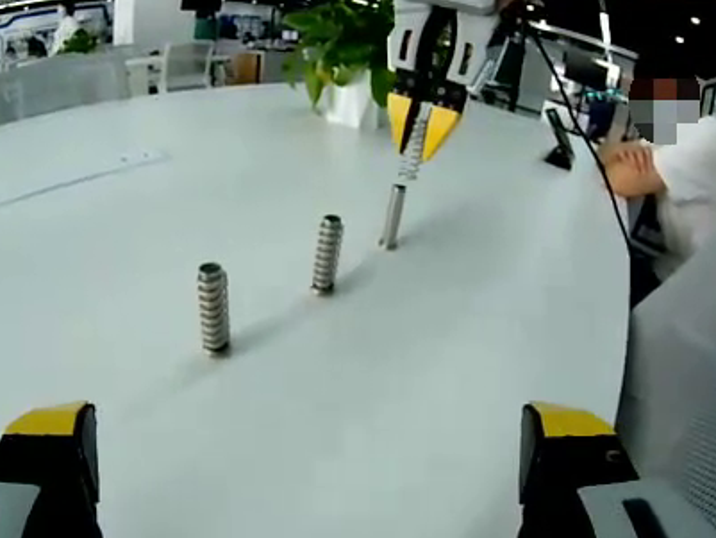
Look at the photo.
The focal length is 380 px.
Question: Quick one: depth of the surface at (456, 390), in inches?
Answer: 8.5 in

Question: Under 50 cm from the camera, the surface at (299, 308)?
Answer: yes

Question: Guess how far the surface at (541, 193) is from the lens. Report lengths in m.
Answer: 0.577 m

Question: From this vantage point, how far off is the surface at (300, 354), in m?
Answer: 0.221 m

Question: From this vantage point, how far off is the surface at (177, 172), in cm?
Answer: 42.7 cm

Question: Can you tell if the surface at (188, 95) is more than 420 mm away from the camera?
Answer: yes

